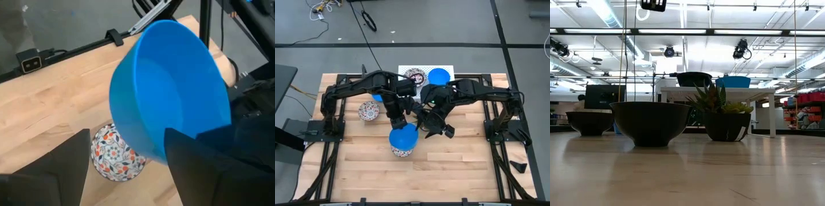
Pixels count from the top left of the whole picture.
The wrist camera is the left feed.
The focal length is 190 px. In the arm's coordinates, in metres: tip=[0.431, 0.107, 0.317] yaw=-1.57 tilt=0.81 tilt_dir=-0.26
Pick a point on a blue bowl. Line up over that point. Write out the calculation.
Blue bowl: pixel (170, 94)
Where the gripper would land: (75, 172)
Error right in the image: about 0.064 m
Error up in the image: about 0.059 m
Image right, in the arm's axes = (cos(yaw), sin(yaw)) = (cos(-1.57), sin(-1.57)) = (0.001, -1.000)
Image up, in the arm's axes = (-sin(yaw), cos(yaw)) = (1.000, 0.001)
Move = error right * image right + error up * image up = 0.064 * (0.001, -1.000) + 0.059 * (1.000, 0.001) = (0.059, -0.064) m
New position = tip + move = (0.431, 0.107) + (0.059, -0.064) = (0.490, 0.043) m
Length of the move = sqrt(0.059^2 + (-0.064)^2) = 0.087 m
Lined up to begin with (within 0.02 m)? 0.087 >= 0.02, so no
